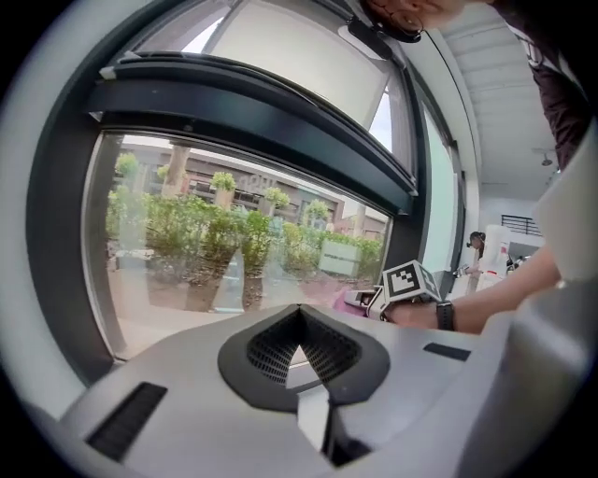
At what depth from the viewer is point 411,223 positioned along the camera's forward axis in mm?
405

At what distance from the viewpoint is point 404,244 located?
42.5 centimetres

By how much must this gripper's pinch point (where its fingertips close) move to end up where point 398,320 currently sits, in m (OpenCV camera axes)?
(0.144, 0.074, 0.061)

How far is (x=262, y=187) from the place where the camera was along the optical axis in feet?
0.94

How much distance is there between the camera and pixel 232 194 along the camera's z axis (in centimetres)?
26.9

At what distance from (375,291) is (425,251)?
14.02 inches

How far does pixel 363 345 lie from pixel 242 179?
0.31 metres

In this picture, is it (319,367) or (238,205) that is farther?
(238,205)

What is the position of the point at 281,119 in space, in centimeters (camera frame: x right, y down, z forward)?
(-2.7, -18.5, 18.2)

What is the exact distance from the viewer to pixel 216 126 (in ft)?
0.51

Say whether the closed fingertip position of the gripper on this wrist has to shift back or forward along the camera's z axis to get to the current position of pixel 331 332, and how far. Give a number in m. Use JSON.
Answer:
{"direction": "back", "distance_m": 0.040}

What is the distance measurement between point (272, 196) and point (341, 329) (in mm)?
285

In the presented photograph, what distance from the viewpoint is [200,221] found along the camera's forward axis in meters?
0.25

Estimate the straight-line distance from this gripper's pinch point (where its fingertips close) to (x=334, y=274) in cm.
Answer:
32.8

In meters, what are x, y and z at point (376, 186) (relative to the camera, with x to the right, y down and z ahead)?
(0.184, -0.123, 0.302)

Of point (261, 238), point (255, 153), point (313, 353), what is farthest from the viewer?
point (261, 238)

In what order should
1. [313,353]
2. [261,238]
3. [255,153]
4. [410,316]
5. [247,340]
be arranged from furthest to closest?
[261,238]
[255,153]
[410,316]
[313,353]
[247,340]

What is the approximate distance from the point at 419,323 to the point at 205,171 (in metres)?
0.45

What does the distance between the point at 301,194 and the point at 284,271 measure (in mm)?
193

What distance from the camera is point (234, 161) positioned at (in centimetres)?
24.5

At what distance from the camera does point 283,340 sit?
82 mm

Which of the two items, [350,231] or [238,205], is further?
[350,231]

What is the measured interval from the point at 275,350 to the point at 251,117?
269mm

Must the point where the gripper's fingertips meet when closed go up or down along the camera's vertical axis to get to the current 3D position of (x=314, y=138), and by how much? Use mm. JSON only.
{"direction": "up", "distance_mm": 225}

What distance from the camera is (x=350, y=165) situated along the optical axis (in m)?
0.26

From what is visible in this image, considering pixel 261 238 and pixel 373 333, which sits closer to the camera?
pixel 373 333

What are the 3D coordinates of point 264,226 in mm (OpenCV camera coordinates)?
(-77, -26, 311)
